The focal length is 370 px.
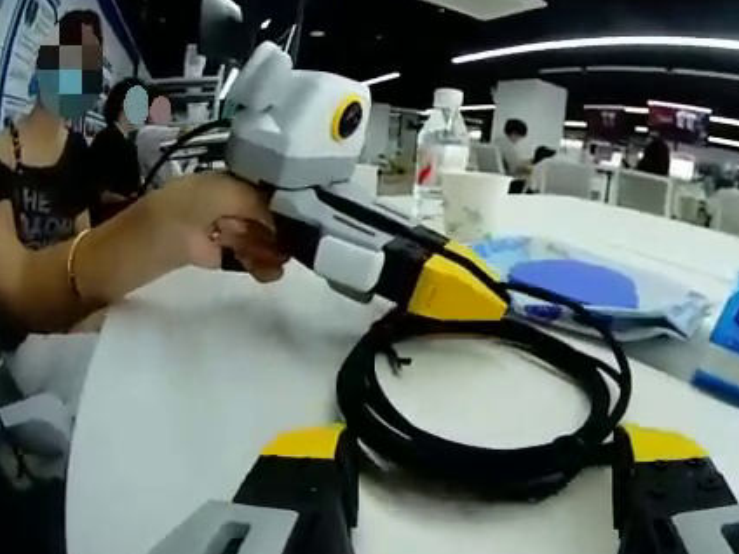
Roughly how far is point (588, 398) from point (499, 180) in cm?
25.4

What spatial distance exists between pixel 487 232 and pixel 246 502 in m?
0.330

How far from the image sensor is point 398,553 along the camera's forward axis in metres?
0.087

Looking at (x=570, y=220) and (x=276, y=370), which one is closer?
(x=276, y=370)

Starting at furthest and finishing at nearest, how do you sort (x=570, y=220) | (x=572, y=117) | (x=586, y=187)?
(x=572, y=117)
(x=586, y=187)
(x=570, y=220)

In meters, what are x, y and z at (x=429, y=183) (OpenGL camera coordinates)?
(0.065, 0.104, -0.399)

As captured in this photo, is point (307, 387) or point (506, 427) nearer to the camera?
point (506, 427)

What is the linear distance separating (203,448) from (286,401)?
47mm

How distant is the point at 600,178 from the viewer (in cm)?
237.1

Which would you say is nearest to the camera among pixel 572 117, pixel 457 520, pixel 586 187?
pixel 457 520

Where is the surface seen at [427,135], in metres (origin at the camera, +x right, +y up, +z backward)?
(0.060, 0.159, -0.391)

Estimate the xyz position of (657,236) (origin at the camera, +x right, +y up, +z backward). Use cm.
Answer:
(52.3, 7.6, -52.7)

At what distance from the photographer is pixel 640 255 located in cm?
39.5

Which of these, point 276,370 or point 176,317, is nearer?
point 276,370

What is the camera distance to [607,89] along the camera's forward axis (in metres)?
3.531

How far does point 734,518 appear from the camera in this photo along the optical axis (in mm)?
31

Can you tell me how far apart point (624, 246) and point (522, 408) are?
43.8 cm

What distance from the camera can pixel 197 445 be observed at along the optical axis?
0.425 ft

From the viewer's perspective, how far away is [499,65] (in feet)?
13.632

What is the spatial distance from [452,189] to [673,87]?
481.6cm

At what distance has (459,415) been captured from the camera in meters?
0.145

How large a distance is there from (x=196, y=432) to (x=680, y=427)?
0.693ft

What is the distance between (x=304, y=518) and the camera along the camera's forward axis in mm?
67
